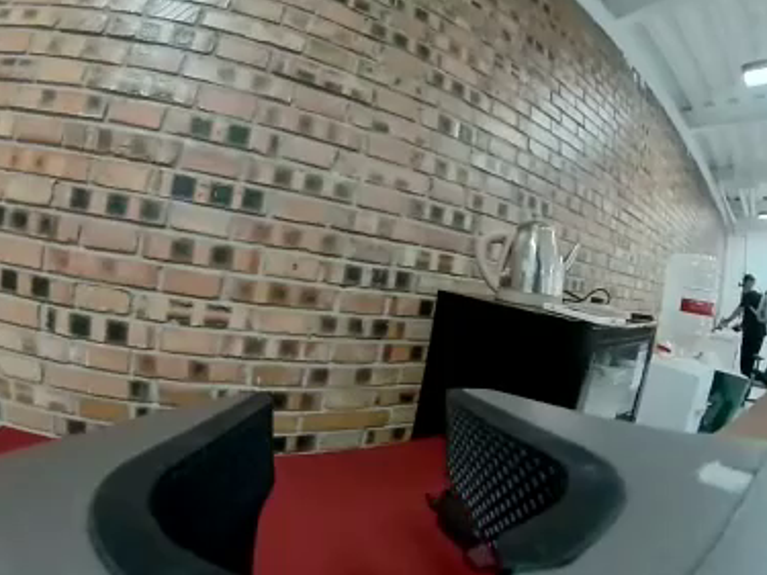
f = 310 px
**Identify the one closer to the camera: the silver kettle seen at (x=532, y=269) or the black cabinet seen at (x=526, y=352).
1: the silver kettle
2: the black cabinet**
2

